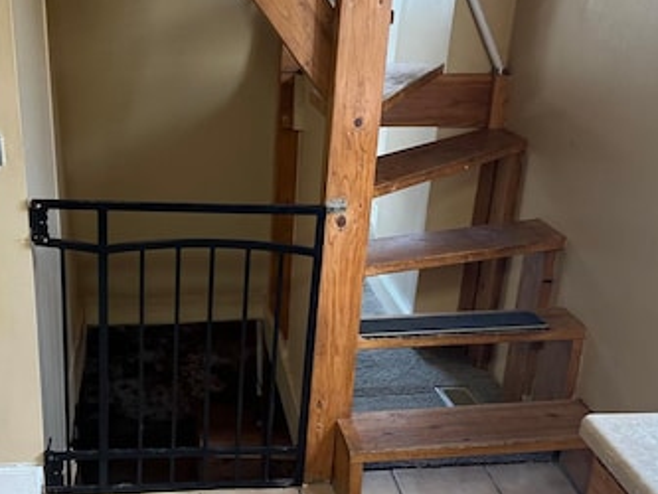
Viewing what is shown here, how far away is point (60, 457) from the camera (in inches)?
86.4

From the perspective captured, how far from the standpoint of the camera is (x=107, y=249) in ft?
6.66

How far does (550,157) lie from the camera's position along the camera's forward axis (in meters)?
2.70

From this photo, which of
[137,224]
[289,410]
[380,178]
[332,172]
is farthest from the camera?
[137,224]

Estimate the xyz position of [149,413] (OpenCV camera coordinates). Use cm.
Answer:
(-80, 74, 345)

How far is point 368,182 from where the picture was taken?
2.11 metres

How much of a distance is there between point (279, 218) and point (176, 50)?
88 centimetres

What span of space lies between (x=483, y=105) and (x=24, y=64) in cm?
167

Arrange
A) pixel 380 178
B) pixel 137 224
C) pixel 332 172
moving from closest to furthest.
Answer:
pixel 332 172 < pixel 380 178 < pixel 137 224

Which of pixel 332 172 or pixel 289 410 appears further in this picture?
pixel 289 410

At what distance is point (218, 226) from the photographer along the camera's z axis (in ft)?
12.4

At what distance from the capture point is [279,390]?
345cm

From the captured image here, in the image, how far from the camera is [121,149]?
3598 mm

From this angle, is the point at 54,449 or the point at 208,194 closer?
the point at 54,449

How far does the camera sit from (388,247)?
8.32 feet

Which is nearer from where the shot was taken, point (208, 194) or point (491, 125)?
point (491, 125)

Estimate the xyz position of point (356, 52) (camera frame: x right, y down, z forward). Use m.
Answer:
(0.07, -0.48, 1.98)

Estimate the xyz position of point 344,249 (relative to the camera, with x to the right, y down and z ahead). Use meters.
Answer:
(0.04, 0.01, 2.15)

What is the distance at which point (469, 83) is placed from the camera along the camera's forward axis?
117 inches

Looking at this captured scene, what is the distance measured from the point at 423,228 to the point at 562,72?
95 cm

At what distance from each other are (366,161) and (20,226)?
89cm

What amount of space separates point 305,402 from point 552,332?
0.78 m

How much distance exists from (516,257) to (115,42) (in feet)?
6.28
